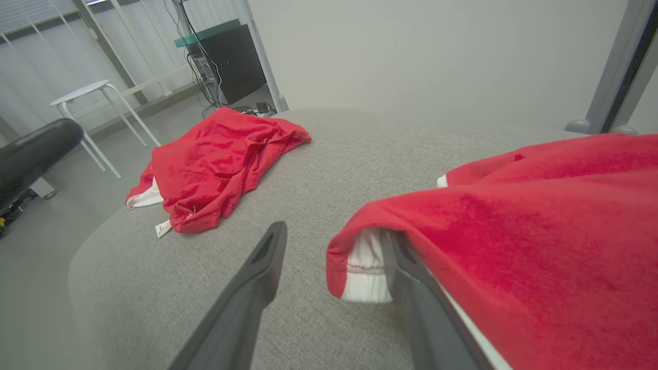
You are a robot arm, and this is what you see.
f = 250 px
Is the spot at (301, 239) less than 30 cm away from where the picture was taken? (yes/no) Yes.
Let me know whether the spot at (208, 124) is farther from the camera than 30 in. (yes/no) No.
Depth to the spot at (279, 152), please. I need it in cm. 34.7
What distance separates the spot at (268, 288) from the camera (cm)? 8.2
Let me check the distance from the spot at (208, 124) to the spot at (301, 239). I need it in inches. 12.1
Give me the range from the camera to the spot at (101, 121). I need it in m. 2.095
